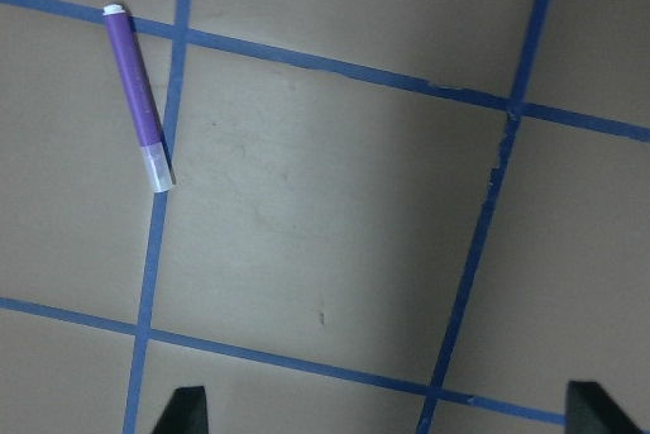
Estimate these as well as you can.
Before grasping the purple pen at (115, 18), what lateral and vertical alignment move is needed? Measure in inches. Leave out the unit. Count right and down as positive. -6.5, -5.7
Forward gap along the gripper's axis between gripper tips and the purple pen? Measure in inches. Leave out the unit. 10.2
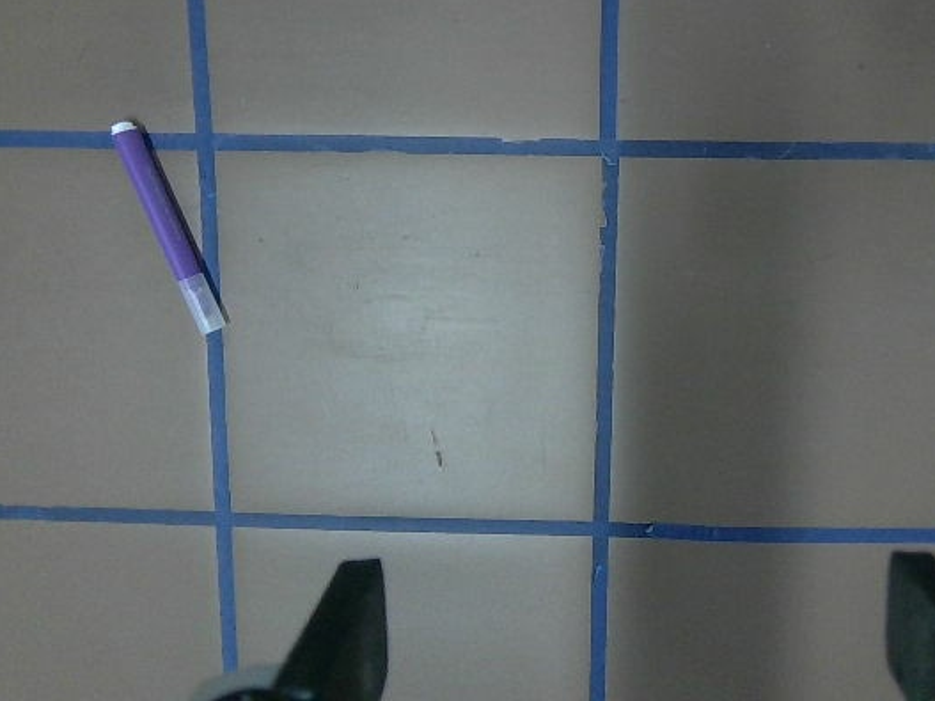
Before grasping the purple pen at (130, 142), what lateral and vertical alignment move is needed? Measure in inches. Leave out the unit. Use signs: + is right and down. -10.8, -3.9
Forward gap along the gripper's axis between gripper tips and the purple pen? Measure in inches. Leave out the unit. 13.4
